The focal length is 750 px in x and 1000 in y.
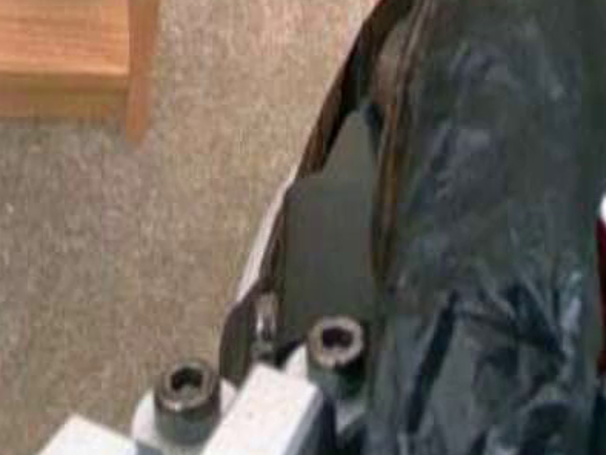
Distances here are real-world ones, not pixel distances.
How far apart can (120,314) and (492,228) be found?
460 mm

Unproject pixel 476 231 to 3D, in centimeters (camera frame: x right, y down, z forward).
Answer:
(1.9, 0.0, 8.2)

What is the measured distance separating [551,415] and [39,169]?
0.49m

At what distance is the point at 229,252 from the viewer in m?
0.55

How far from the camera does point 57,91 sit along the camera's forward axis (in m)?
0.50

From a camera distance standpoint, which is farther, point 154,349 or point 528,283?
point 154,349

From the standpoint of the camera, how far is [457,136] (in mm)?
84

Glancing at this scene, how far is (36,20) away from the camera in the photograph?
48.7 cm

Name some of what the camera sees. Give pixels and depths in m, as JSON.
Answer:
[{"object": "trash bin", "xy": [506, 74], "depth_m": 0.084}]

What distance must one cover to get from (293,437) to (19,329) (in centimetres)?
45.5

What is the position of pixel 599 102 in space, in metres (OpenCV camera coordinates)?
(0.034, -0.011, 0.084)

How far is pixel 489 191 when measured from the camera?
8.2 cm

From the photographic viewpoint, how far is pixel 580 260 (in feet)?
0.27

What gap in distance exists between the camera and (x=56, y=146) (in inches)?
20.83

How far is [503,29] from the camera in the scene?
8.5 cm

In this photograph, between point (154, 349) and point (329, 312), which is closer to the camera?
point (329, 312)
